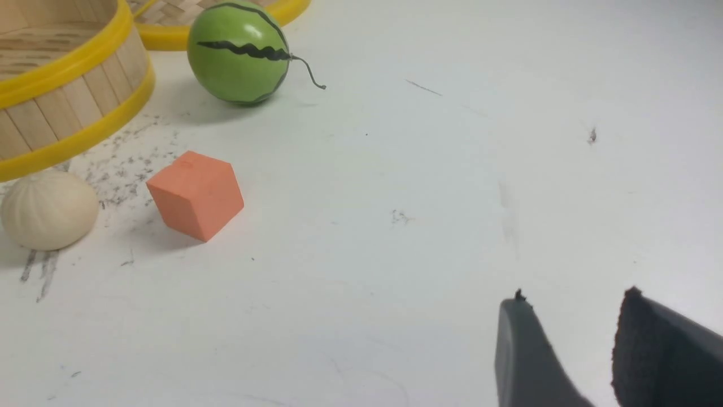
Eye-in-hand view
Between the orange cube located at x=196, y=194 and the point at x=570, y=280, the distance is 21 centimeters.
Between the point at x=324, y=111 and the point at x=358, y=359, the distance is 22 centimeters.
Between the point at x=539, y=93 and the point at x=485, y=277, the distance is 19 centimeters.
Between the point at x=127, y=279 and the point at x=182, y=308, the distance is 4 centimeters.
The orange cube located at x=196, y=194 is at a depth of 29 centimeters.
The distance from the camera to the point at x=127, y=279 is 29 centimeters.
